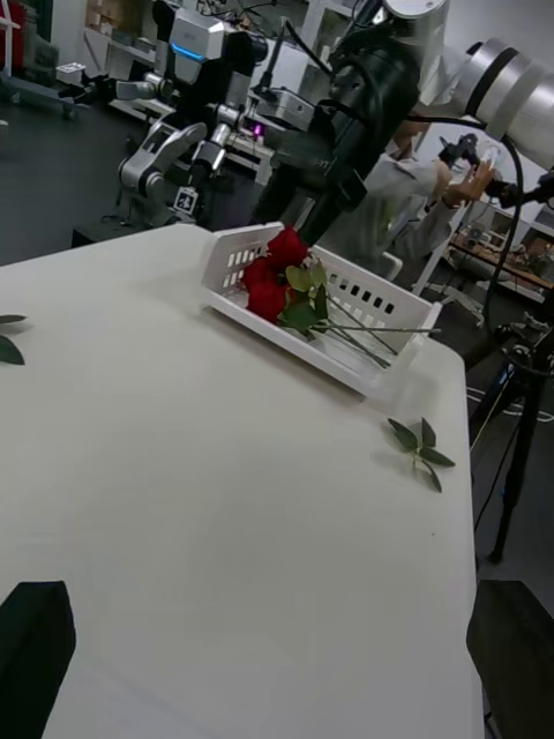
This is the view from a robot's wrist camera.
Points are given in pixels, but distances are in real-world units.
How far from pixel (372,435) is pixel (480,691)? Use a full sentence. Answer: The distance from pixel (480,691) to pixel (372,435) is 31.0 centimeters.
Depth check: which is nearer the camera, pixel (338,281) or pixel (120,171)? Use a full sentence. Answer: Between pixel (338,281) and pixel (120,171), the one that comes first in depth is pixel (338,281).
whats closer to the camera pixel (52,218) or pixel (381,601)
Use a full sentence. Answer: Between pixel (52,218) and pixel (381,601), the lens is nearest to pixel (381,601).
How far is pixel (372,435) from where the picture was taken? Use a full sentence. Answer: Pixel (372,435) has a depth from the camera of 62.4 centimeters.
I want to know how far pixel (480,691) is from the camera. Use a full sentence. Answer: Pixel (480,691) lies at roughly 37.2 centimeters from the camera.
Pixel (533,405): more than 50 centimeters from the lens or not? Answer: Yep.
Estimate the true distance between pixel (533,405) and pixel (52,218). Use a full sentence. Answer: The 3D distance between pixel (533,405) and pixel (52,218) comes to 280.1 centimeters.
